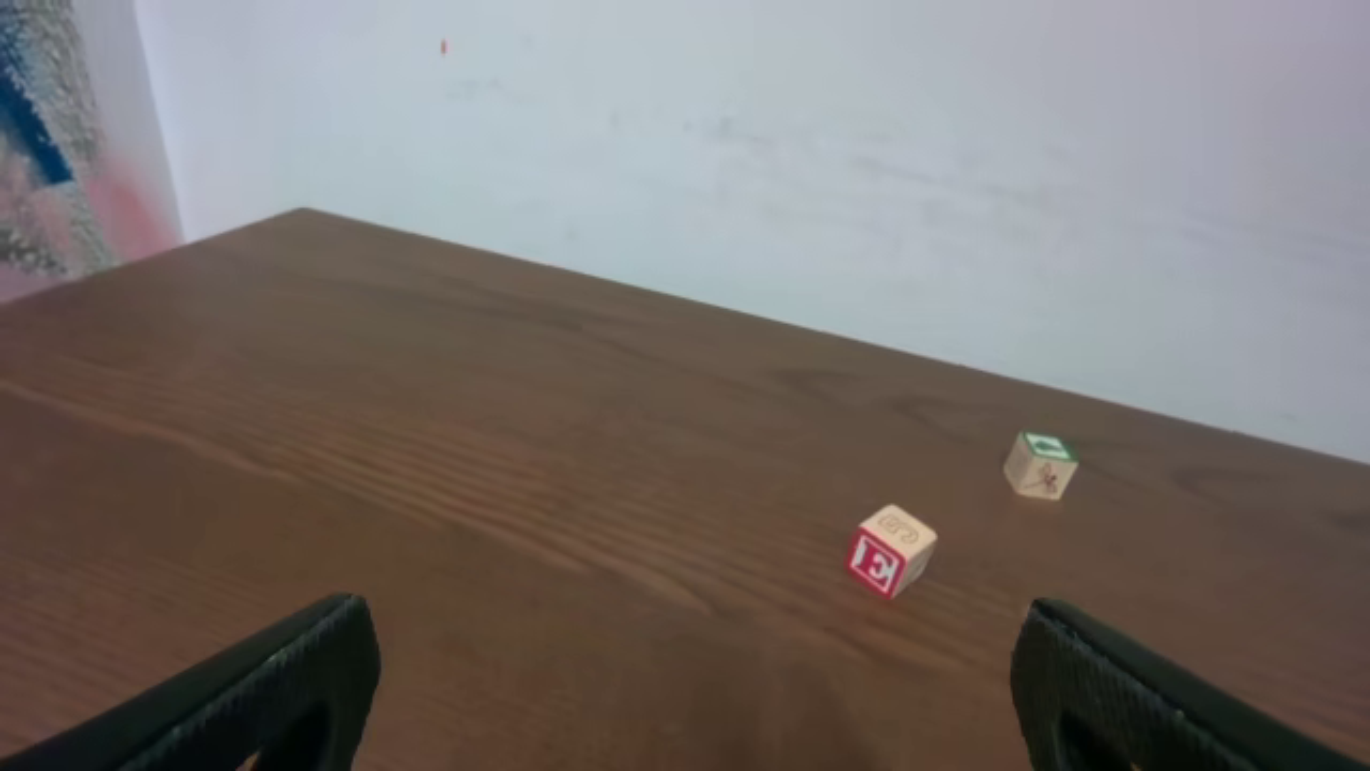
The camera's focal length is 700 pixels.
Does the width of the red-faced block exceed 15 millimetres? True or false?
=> true
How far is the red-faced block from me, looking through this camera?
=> 339 millimetres
